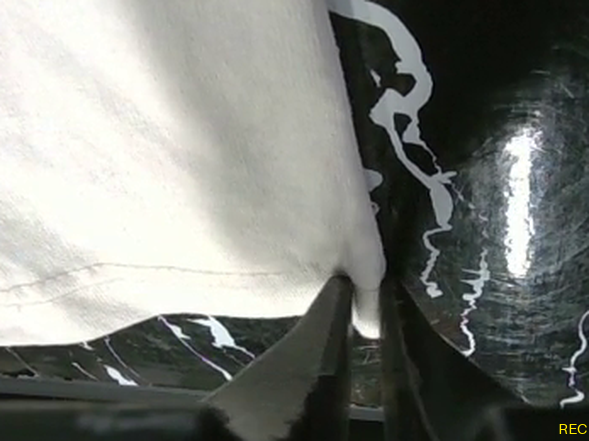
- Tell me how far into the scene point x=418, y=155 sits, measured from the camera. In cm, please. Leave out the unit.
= 11.8
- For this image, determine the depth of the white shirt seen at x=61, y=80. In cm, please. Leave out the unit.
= 11.6
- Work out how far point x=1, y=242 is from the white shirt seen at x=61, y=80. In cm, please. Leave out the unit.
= 4.6
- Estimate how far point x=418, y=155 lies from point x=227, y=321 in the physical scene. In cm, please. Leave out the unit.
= 8.4
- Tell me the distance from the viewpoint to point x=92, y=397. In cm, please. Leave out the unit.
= 24.9
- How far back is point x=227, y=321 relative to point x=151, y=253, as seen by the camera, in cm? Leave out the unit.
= 3.4
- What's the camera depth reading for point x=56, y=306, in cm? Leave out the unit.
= 16.0
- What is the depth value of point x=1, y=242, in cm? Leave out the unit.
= 14.5
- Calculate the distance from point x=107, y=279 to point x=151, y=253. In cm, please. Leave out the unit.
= 1.5
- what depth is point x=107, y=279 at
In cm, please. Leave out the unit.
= 15.5
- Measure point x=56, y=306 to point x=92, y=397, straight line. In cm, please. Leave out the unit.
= 10.1
